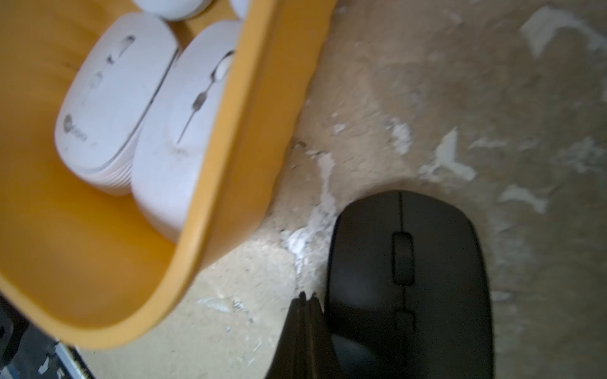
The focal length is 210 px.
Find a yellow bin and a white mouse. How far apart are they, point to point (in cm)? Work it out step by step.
Yellow bin: pixel (95, 278), depth ≈ 8.3 cm
White mouse: pixel (180, 117), depth ≈ 9.6 cm
Gap in the image plane ≈ 6.8 cm
Depth gap = 9.6 − 8.3 = 1.3 cm
Distance = √(gap in the image plane² + depth gap²) = √(6.8² + 1.3²) = 6.9 cm
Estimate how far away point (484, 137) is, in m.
0.090
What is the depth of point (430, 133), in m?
0.095
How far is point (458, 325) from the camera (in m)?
0.073
